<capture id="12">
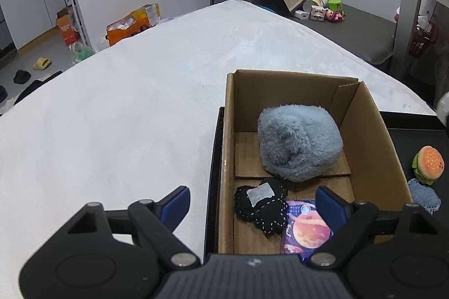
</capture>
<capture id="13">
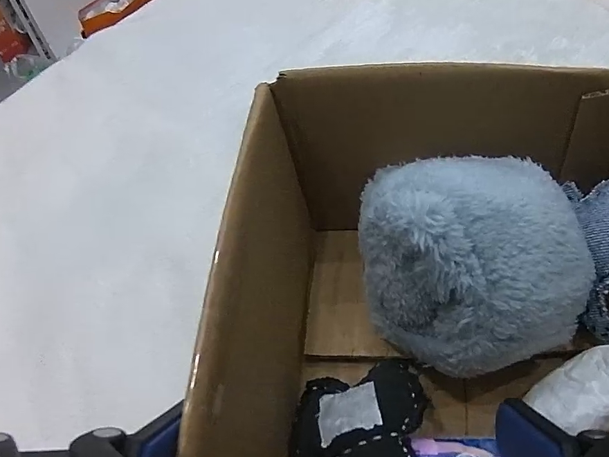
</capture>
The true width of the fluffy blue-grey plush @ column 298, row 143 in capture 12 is 9 centimetres.
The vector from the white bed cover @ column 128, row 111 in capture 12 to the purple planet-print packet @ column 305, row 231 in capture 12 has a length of 32 centimetres.
